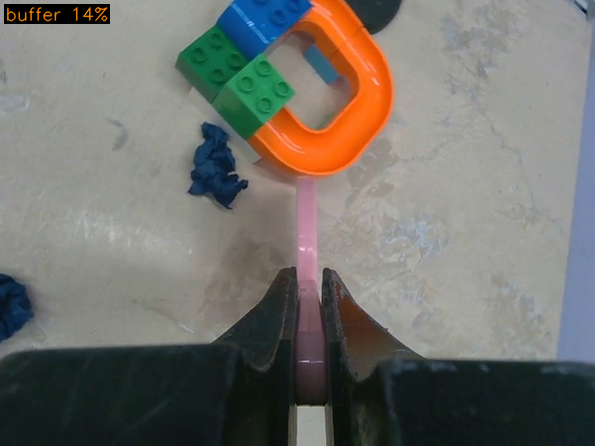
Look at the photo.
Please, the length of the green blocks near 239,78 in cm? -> Approximately 4.6 cm
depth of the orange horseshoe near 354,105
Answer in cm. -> Approximately 29.5 cm
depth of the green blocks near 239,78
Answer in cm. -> Approximately 23.0 cm
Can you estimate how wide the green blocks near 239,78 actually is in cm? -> Approximately 3.1 cm
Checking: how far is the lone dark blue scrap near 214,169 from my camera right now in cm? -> Approximately 25.8 cm
